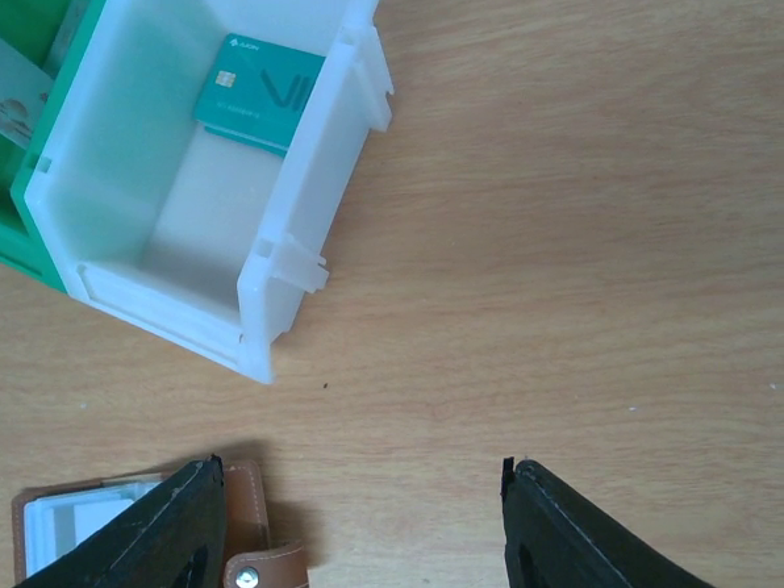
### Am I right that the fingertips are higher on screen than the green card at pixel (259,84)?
no

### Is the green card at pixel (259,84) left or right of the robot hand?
left

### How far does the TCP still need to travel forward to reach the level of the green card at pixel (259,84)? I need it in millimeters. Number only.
232

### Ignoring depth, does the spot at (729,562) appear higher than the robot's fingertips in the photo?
no

